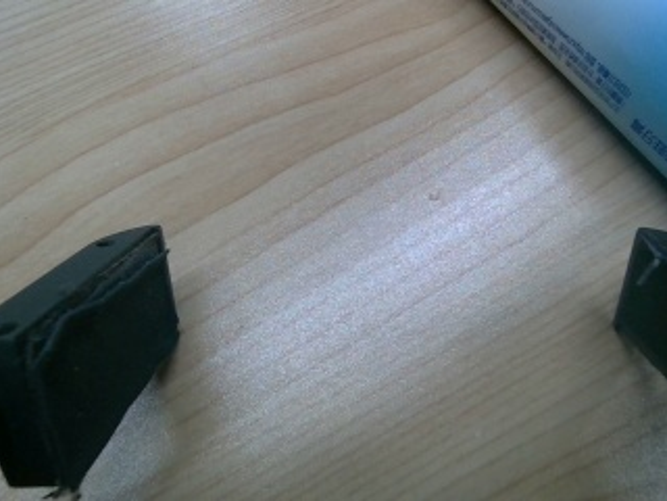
### Which one's nearer, the point at [424, 332] or the point at [511, 92]?
the point at [424, 332]

### More than 200mm between the camera and the point at [367, 445]? (Y/N)
N

### What's the camera's distance to the point at [609, 82]?
about 103mm

